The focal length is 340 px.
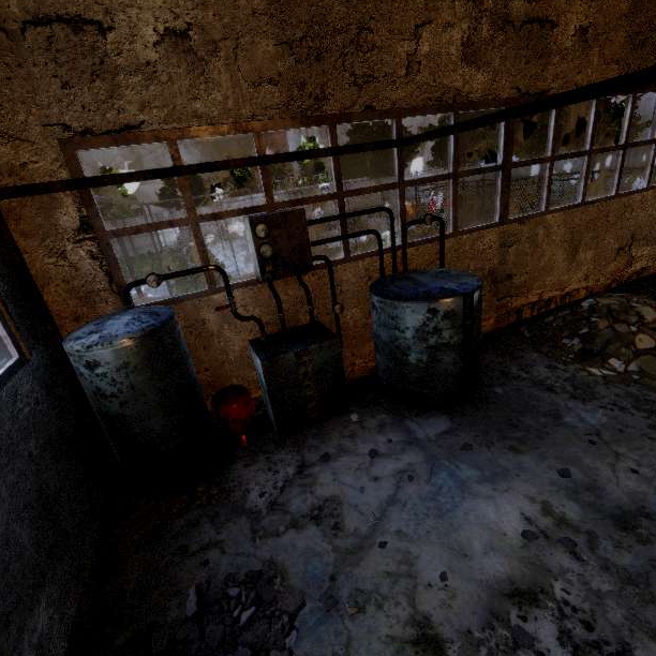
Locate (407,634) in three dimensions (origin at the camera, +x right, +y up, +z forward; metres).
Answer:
(0.77, -2.97, 3.30)

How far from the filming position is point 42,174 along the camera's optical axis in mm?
4528

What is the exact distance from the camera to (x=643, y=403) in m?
5.76

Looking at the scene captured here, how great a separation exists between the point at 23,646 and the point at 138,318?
331 centimetres

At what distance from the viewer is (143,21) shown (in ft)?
14.7

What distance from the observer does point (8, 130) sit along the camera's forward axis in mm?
4277

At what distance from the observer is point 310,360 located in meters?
5.87

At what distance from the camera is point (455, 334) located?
574 centimetres

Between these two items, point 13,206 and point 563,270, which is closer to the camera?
point 13,206

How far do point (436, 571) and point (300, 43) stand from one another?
7.36 metres

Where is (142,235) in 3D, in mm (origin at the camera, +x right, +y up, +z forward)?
(-18141, 9000, 33290)

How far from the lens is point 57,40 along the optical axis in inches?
166

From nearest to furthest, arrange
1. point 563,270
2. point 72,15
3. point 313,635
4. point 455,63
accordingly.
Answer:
point 313,635, point 72,15, point 455,63, point 563,270

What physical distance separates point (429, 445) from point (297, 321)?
10.6ft

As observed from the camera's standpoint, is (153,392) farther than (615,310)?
No

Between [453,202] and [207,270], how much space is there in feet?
17.2

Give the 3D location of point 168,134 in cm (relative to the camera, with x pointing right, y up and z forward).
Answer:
(-231, 280, 498)

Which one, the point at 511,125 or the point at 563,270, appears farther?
the point at 563,270

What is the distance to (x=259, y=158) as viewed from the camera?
4.92 metres

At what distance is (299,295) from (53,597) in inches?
200

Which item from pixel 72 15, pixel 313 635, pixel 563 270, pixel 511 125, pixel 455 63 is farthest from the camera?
pixel 563 270

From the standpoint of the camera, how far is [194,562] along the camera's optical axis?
424 centimetres

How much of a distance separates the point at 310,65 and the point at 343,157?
32.1 meters
